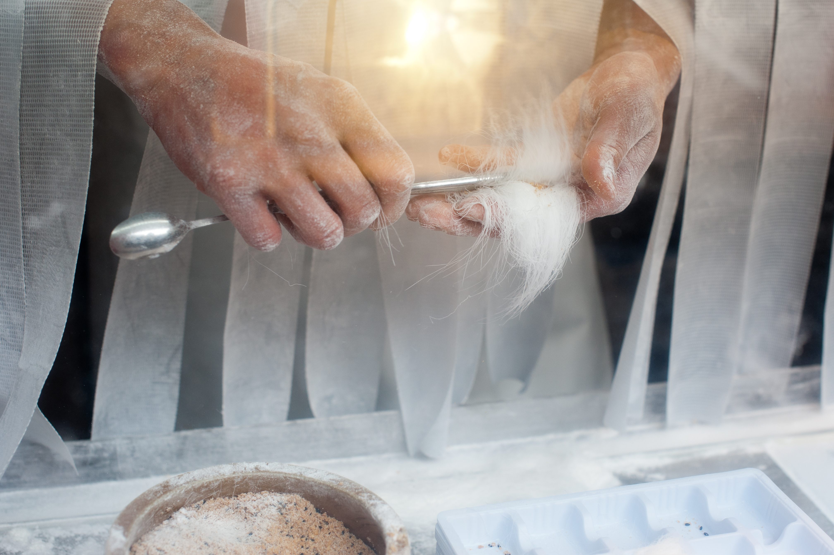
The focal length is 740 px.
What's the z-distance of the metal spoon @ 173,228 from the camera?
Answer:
The camera is 35.8 centimetres from the metal spoon @ 173,228.
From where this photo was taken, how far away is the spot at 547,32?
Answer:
Somewhere near 48.5 centimetres.
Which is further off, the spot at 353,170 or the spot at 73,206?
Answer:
The spot at 73,206 is the more distant one.
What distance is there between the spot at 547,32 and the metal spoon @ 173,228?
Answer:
Estimated: 27.7 centimetres.
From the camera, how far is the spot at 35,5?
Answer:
The depth is 38.8 centimetres.
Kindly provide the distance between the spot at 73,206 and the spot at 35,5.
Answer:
About 10.7 centimetres.
